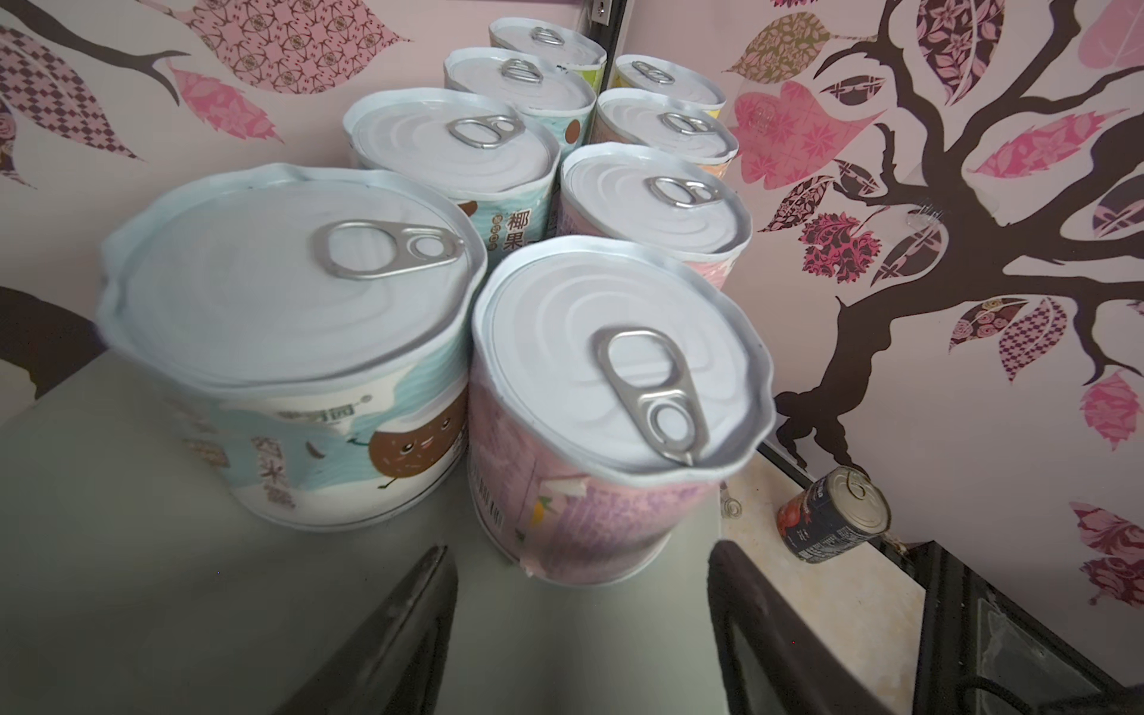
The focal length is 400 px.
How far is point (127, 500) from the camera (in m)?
0.104
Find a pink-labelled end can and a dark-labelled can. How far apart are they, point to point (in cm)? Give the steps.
Pink-labelled end can: at (593, 372), depth ≈ 8.7 cm
Dark-labelled can: at (832, 517), depth ≈ 45.6 cm
Difference across the image ≈ 33.9 cm
Depth difference = 45.6 - 8.7 = 36.9 cm
Total distance = √(difference across the image² + depth difference²) = √(33.9² + 36.9²) = 50.1 cm
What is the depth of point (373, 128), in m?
0.136
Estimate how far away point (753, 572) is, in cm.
7.9
